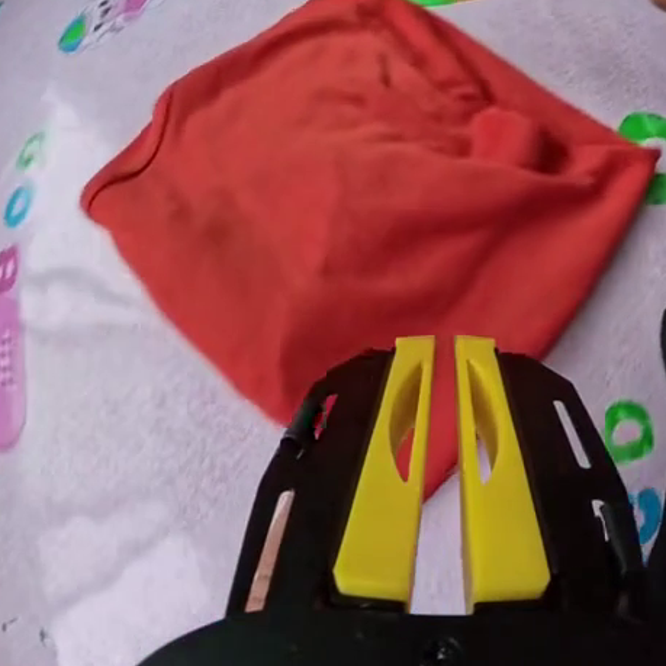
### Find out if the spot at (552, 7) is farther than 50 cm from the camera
no

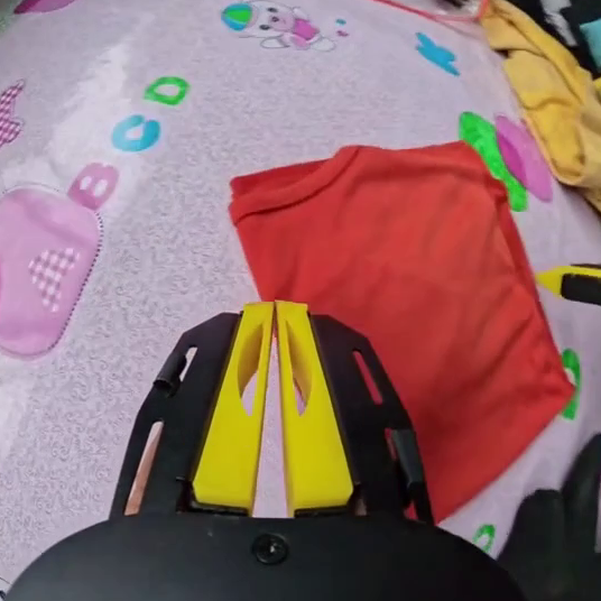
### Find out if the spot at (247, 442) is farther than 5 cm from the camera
yes

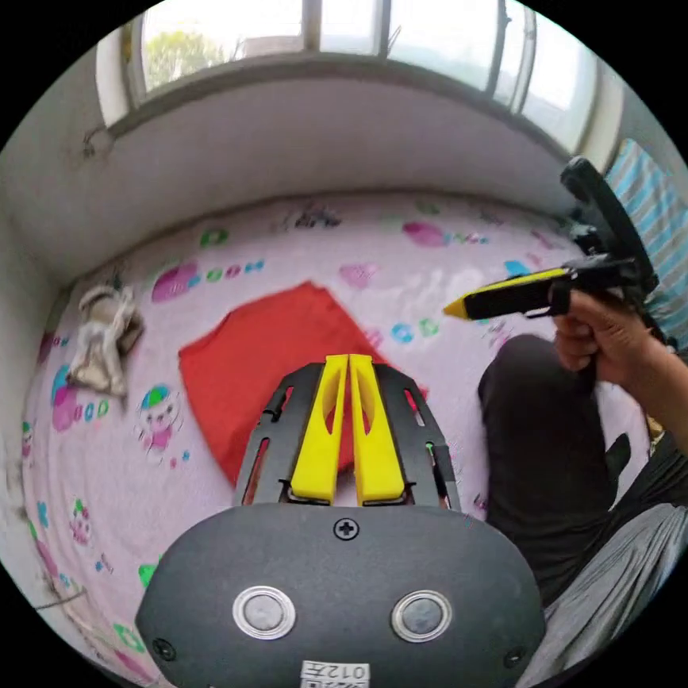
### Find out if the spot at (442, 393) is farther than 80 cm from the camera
no

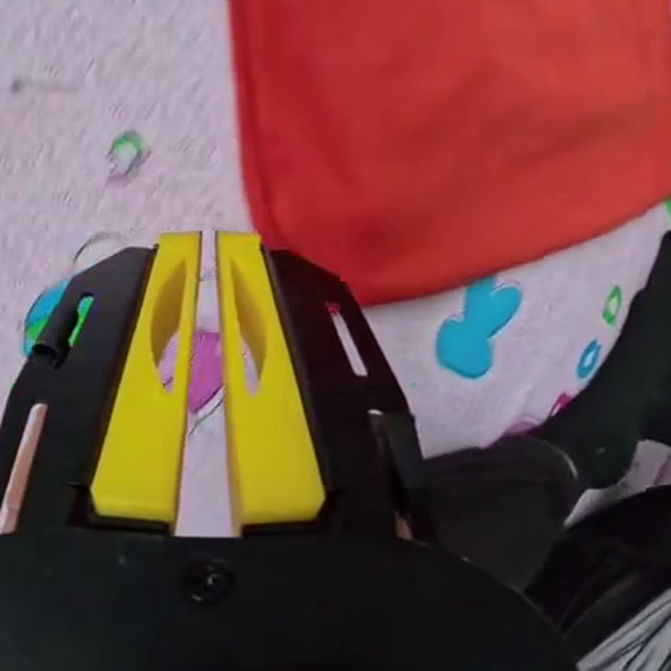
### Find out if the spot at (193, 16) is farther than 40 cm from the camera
no

